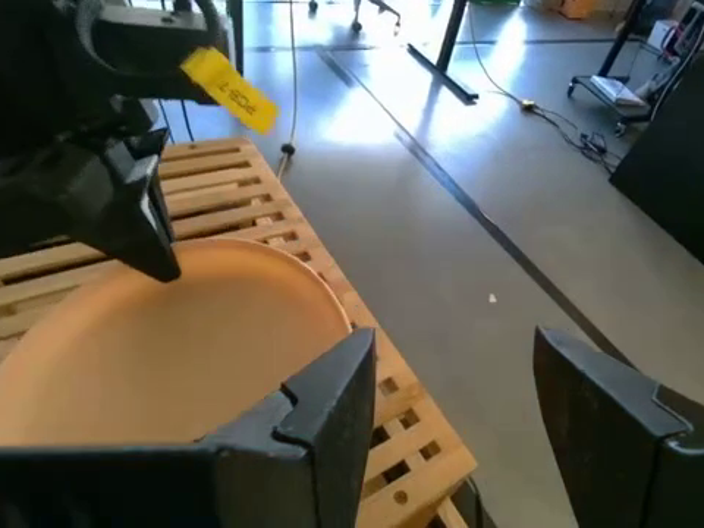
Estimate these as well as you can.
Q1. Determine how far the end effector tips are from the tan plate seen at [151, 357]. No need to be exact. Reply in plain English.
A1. approx 22 centimeters

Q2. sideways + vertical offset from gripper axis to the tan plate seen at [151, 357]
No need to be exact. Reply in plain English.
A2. You'd move 16 centimeters left and 9 centimeters down.

